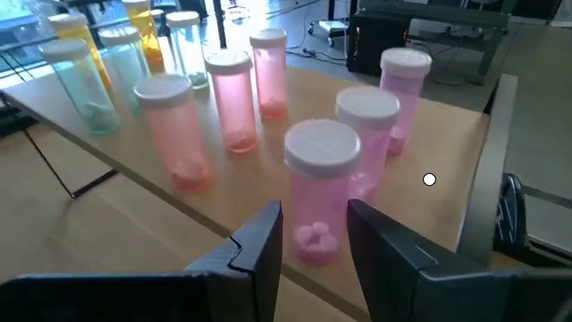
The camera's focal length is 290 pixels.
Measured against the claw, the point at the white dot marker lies right.
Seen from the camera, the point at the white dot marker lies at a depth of 176 millimeters.
